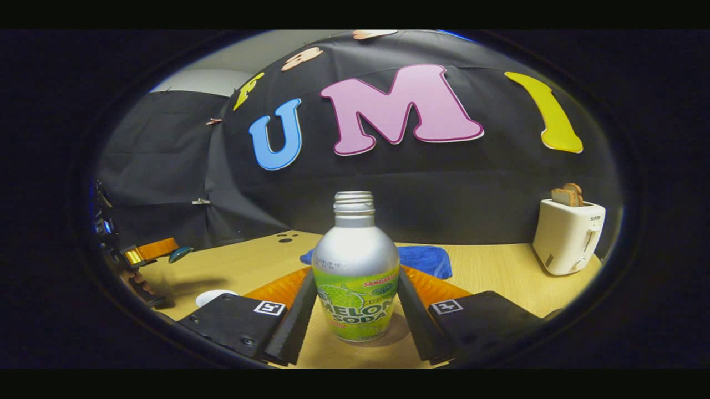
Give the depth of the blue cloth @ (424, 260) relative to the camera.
I'd say 33.6 cm.

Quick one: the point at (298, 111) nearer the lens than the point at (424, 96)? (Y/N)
N.

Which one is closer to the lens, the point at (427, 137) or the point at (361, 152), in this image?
The point at (427, 137).

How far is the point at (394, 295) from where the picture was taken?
Looks like 11.8 cm.

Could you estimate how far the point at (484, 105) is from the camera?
Roughly 26.9 cm from the viewpoint.

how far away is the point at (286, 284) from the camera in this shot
Roughly 10.8 cm.

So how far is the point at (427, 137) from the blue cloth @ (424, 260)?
I'd say 31.5 cm.

